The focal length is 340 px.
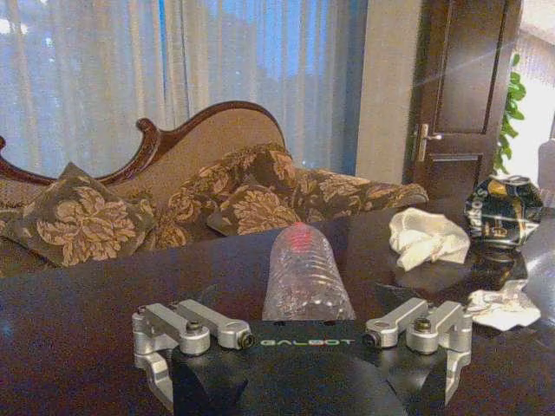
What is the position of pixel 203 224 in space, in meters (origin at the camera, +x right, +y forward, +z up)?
(-0.327, 1.481, -0.055)

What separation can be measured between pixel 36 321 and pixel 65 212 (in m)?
1.02

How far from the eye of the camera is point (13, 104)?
1796 millimetres

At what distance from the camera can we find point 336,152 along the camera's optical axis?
318.2 cm

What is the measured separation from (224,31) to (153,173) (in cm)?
132.9

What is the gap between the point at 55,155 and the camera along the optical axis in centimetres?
195.6

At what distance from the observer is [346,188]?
157.4 centimetres

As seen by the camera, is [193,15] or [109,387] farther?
[193,15]

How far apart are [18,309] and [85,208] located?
3.301ft

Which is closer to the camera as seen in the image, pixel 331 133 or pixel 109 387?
pixel 109 387

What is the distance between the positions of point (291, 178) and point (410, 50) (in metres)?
1.26

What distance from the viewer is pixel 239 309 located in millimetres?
318

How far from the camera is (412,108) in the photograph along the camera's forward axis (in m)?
2.26

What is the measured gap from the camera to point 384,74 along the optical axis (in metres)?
2.39

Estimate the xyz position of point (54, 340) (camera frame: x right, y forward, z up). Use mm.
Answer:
(-176, 266, -101)

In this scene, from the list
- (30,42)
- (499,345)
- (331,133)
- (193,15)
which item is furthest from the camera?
(331,133)

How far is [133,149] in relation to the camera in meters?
2.18

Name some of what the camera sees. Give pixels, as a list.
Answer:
- clear bottle [305, 276]
